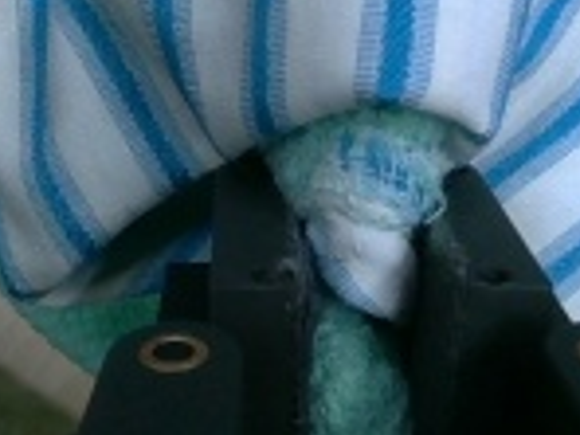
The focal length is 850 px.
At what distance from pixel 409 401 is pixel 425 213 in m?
0.020

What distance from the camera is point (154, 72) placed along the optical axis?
0.298ft

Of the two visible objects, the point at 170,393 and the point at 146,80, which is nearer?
the point at 170,393

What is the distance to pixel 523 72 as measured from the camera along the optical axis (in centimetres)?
9.5

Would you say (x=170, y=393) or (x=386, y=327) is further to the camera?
(x=386, y=327)

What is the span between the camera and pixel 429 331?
8.4cm

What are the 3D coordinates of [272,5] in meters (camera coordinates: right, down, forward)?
(-0.002, -0.020, 0.080)

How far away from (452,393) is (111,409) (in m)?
0.031

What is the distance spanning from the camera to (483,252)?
8.0cm

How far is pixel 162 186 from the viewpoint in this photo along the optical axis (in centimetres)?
9.6

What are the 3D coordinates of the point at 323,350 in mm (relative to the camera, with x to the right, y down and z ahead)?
(3, 14, 90)

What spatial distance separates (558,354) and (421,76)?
0.027 metres

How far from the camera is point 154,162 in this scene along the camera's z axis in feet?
0.313

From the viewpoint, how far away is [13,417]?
0.225m

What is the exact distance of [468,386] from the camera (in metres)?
0.078

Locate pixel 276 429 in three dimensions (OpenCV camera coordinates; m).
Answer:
(-0.001, 0.019, 0.078)

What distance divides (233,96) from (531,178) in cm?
3.6

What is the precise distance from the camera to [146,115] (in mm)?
94
